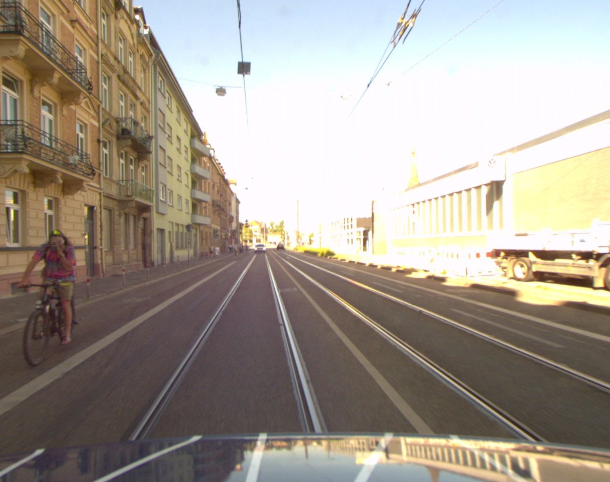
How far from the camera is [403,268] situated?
70.6 ft

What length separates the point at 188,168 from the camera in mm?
37576

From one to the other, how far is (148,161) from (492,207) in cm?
2114

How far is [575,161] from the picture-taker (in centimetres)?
1589

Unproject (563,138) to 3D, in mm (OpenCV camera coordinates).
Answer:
(10368, -4165, 16623)

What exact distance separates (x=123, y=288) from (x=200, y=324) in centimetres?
740

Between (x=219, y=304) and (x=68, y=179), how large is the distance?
25.3 feet

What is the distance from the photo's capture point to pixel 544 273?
1254cm

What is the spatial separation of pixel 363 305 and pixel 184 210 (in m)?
29.3

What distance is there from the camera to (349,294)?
12065mm

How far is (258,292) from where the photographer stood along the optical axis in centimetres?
1255

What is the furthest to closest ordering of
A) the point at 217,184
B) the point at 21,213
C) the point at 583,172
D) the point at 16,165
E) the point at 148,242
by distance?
the point at 217,184
the point at 148,242
the point at 583,172
the point at 21,213
the point at 16,165

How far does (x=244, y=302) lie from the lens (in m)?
10.6

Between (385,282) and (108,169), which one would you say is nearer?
(385,282)

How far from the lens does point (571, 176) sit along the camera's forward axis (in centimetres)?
1617

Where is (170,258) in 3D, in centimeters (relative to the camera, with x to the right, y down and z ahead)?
(-1124, 144, 2946)

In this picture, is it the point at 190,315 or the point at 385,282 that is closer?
the point at 190,315

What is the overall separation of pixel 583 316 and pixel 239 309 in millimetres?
7651

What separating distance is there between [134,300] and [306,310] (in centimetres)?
559

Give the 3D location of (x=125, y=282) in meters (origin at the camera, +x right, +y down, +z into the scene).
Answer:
(-8.02, 1.84, 15.61)

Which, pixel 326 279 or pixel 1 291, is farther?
pixel 326 279

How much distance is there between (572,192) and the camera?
52.8ft

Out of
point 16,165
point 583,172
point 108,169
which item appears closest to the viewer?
point 16,165
